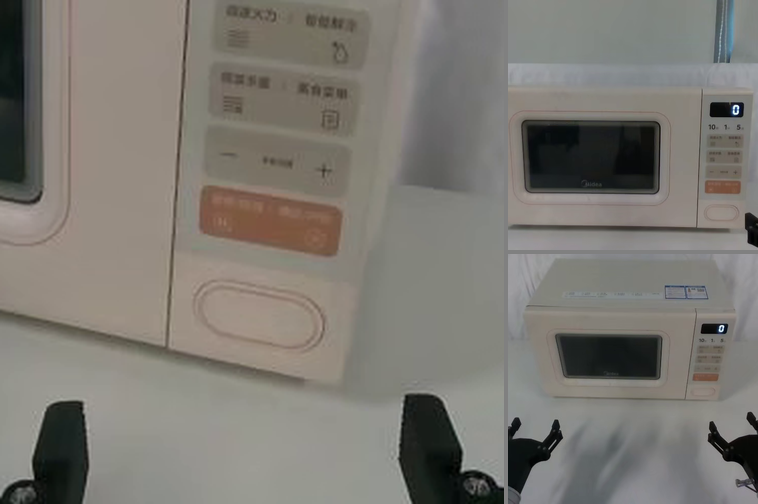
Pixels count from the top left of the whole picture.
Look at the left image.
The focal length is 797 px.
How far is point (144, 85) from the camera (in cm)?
31.9
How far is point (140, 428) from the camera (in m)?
0.333
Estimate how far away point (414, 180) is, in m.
0.683
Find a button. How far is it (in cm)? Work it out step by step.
Location: (260, 315)
Opposite edges: (193, 303), (322, 328)
Size in pixels = √((322 − 193)² + (328 − 303)²) = 131 px
Real size ≈ 5.7 cm
Distance from the camera = focal length × real size / size in pixels = 797 × 5.7 / 131 = 34.7 cm
